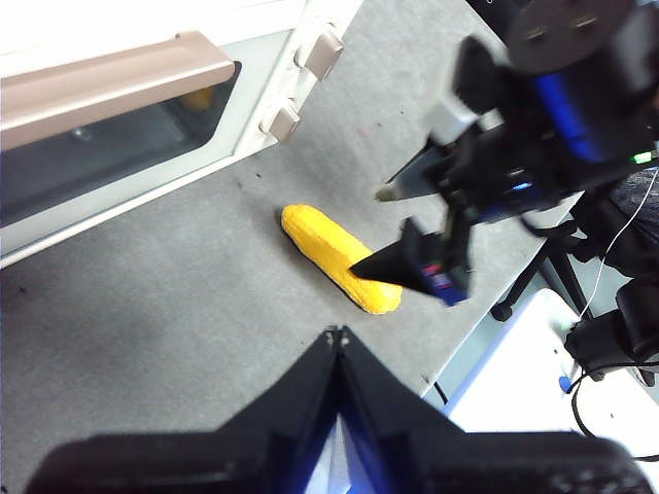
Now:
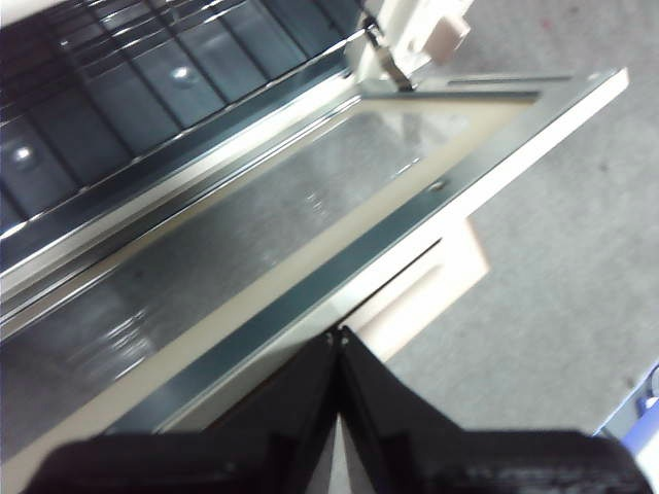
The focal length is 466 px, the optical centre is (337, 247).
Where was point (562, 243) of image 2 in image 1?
hidden
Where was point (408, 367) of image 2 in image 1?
[259, 366]
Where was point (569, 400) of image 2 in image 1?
hidden
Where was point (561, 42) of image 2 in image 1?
[370, 144]
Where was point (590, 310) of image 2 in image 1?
[396, 326]
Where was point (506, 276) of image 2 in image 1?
[335, 299]
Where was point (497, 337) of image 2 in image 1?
hidden
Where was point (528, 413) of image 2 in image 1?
hidden
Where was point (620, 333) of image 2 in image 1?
[417, 343]
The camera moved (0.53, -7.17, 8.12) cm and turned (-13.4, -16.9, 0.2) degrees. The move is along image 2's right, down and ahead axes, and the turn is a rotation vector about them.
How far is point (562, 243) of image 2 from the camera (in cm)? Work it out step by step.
Match in image 1: hidden, so can't triangulate
Depth by eye ≈ 34.3 cm
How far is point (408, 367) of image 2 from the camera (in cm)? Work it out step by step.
Match in image 1: (259, 366)
Lens distortion: small
Corrected for the turn = (259, 366) rotated by (13.4, 16.9, -0.2) degrees = (399, 253)
Shift in y = 253 − 367 = -114 px
Pixels from centre = 253 − 247 = 6 px
Depth = (focal length × move down − pixels from centre × move ahead) / shift = (466 × (-7.17) − 6 × 8.12) / (-114) = (-3341.22 − 48.72) / (-114) = -3389.94 / (-114) = 29.7 cm
